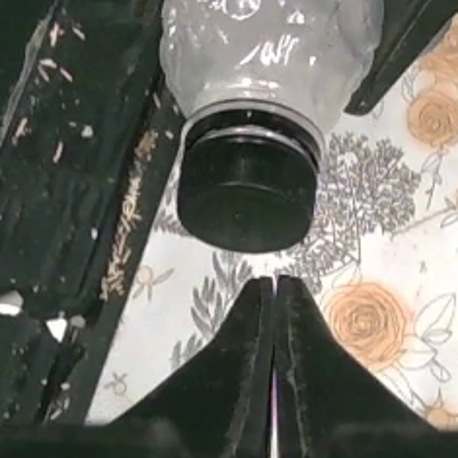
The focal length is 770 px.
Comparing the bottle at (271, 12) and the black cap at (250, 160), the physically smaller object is the black cap.
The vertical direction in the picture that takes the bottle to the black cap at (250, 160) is down.
